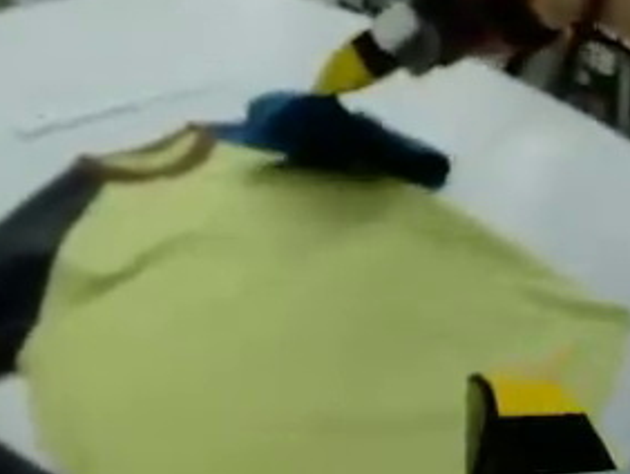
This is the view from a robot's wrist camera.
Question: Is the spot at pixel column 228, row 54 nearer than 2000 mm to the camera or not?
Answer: yes

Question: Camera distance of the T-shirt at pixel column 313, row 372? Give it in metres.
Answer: Approximately 0.262 m.

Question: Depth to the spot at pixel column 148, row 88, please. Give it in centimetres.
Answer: Estimated at 51.7 cm.

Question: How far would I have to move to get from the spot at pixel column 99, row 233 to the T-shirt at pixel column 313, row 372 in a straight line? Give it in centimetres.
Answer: approx 17.7 cm

